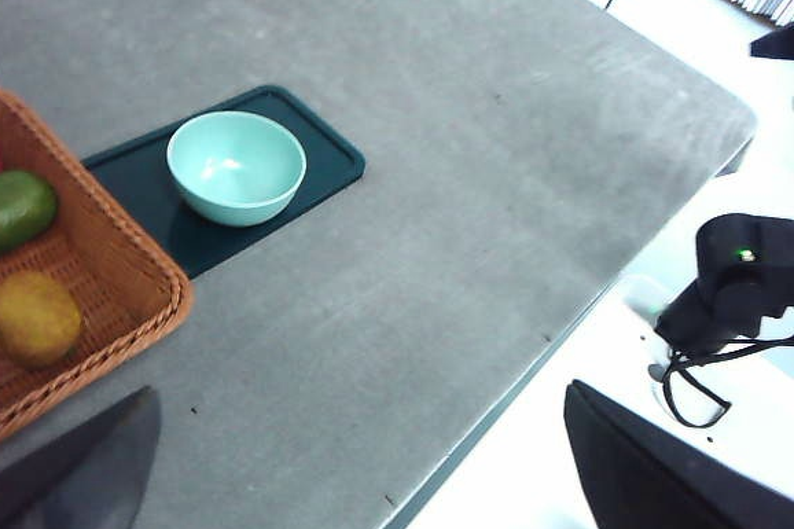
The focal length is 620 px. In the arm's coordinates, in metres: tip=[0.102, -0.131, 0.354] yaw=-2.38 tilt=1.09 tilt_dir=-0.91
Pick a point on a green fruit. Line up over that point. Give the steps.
Green fruit: pixel (2, 212)
Where the gripper would land: below the image
Gap right in the image ≈ -0.229 m
Gap up in the image ≈ 0.275 m
Image right, in the arm's axes = (cos(yaw), sin(yaw)) = (cos(-2.38), sin(-2.38)) = (-0.724, -0.690)
Image up, in the arm's axes = (-sin(yaw), cos(yaw)) = (0.690, -0.724)
Move = gap right · image right + gap up · image up = -0.229 · (-0.724, -0.690) + 0.275 · (0.690, -0.724) = (0.356, -0.041) m
Goal = tip + move = (0.102, -0.131) + (0.356, -0.041) = (0.458, -0.172) m
Length of the move = √(0.356² + (-0.041)²) = 0.358 m
Lined up before moving (within 0.02 m)? 0.358 ≥ 0.02, so no
